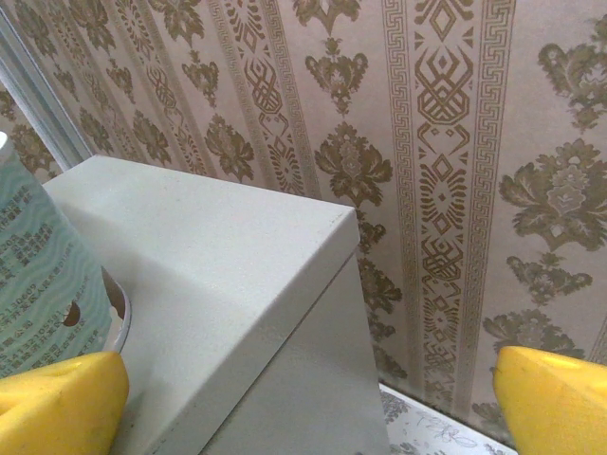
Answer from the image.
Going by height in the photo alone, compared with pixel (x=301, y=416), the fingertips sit higher.
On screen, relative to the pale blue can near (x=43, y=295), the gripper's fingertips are lower.
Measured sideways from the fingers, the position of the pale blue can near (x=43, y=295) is 0.064 m left.
